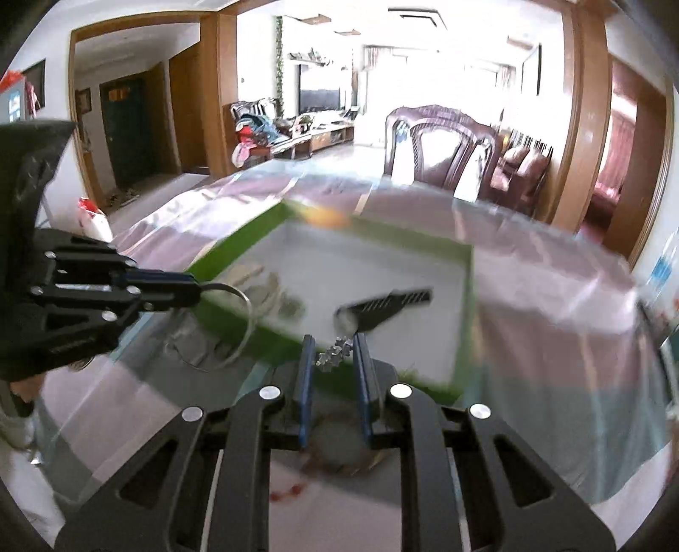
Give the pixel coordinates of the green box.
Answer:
(465, 323)

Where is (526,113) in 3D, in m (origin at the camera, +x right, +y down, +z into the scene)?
(2.831, -2.428, 2.521)

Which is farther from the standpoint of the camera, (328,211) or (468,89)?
(468,89)

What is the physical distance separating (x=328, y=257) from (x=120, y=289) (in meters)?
0.29

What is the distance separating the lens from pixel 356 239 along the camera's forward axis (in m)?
0.36

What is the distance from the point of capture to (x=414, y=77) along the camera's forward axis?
407.8cm

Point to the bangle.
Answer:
(250, 323)

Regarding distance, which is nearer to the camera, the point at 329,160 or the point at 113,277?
the point at 113,277

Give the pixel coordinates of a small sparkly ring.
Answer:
[335, 356]

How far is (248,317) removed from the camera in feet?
0.65

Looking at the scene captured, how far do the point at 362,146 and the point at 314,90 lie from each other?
1361 millimetres

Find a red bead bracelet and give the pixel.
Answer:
[291, 492]

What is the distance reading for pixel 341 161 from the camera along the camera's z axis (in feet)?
11.30

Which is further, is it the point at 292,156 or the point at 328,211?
the point at 292,156

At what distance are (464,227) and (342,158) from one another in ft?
11.60

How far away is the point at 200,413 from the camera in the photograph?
0.06 metres

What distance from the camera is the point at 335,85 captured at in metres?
4.09

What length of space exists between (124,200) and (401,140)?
3.61 m

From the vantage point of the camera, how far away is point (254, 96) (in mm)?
2859

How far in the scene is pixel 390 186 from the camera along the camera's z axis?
0.62m

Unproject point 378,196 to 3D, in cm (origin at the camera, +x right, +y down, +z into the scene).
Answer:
(9.5, -17.9, 56.2)
